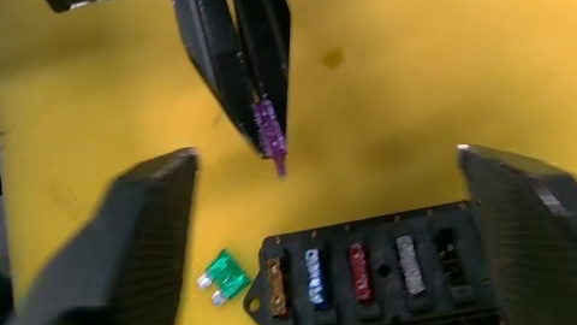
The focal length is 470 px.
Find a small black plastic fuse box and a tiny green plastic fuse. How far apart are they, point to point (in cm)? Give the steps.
Small black plastic fuse box: pixel (385, 287), depth ~ 16.2 cm
Tiny green plastic fuse: pixel (224, 277), depth ~ 19.5 cm
Difference across the image ~ 6.1 cm
Depth difference = 19.5 - 16.2 = 3.3 cm
Total distance = sqrt(difference across the image**2 + depth difference**2) = sqrt(6.1**2 + 3.3**2) = 6.9 cm
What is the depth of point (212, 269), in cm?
19.7
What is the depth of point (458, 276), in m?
0.159
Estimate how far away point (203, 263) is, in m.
0.201
